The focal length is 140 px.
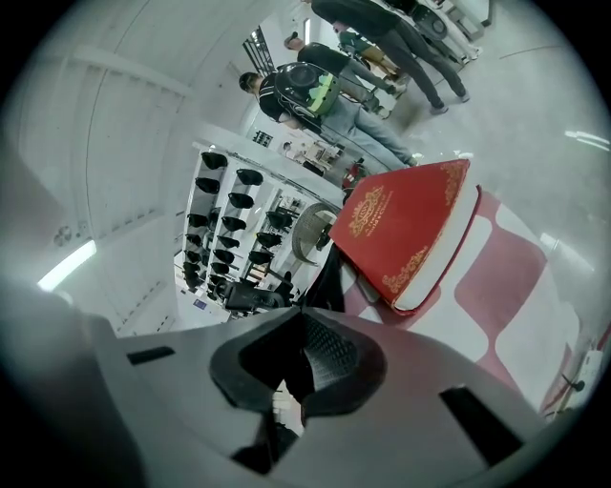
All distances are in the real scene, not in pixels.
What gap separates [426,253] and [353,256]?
12.1cm

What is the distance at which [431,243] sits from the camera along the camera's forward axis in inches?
4.15

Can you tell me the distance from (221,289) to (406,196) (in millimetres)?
1628

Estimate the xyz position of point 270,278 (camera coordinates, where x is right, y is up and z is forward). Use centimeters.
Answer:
(-40.8, -49.9, 168.5)

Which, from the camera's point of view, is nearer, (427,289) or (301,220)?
(427,289)

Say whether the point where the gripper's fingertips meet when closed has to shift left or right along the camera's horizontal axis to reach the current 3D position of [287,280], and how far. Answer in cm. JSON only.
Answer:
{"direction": "left", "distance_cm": 18.5}

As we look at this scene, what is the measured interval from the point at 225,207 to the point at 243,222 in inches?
9.66

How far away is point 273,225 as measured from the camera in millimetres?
1358

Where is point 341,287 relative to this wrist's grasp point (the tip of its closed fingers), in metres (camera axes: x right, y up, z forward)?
(0.086, -0.053, 0.185)

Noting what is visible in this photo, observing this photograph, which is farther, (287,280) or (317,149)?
(317,149)

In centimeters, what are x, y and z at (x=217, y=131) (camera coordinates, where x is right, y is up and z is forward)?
(-107.2, 131.8, 136.9)

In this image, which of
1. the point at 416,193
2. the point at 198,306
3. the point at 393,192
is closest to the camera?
the point at 416,193

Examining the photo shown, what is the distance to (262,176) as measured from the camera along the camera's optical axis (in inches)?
48.10

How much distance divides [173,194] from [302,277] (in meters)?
2.464

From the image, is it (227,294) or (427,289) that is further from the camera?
(227,294)

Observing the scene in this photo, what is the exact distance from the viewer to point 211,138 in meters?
1.405

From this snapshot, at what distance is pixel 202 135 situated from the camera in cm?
138.7

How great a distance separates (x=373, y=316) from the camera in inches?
7.03

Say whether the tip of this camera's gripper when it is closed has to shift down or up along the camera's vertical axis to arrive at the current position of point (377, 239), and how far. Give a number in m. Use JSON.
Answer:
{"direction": "up", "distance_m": 0.050}

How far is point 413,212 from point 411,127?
2046 mm

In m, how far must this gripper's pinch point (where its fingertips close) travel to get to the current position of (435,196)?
0.174

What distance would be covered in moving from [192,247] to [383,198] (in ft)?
7.260

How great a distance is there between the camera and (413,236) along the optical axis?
0.129 meters

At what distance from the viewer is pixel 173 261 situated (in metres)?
2.528

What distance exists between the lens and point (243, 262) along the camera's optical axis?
165.1 centimetres

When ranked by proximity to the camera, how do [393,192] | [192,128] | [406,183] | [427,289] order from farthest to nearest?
[192,128] > [393,192] > [406,183] > [427,289]

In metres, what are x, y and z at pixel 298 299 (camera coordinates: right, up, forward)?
(-0.074, -0.776, 1.713)
